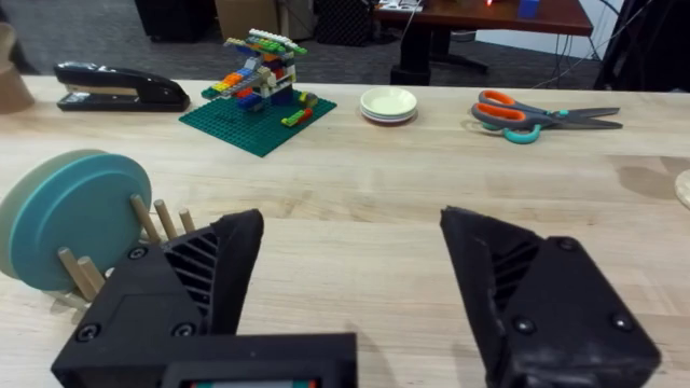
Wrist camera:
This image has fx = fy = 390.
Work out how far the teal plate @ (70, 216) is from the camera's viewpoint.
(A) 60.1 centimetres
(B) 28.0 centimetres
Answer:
B
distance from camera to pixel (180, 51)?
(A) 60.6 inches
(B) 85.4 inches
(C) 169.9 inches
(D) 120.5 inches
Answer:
D
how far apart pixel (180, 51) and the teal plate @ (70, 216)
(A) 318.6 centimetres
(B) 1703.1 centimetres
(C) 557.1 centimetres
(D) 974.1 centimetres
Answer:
A
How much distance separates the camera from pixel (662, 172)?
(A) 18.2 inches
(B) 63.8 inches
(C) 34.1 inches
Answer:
A
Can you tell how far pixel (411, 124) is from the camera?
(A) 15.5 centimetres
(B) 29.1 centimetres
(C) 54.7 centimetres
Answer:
C
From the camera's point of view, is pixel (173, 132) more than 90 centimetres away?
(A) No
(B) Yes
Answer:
A
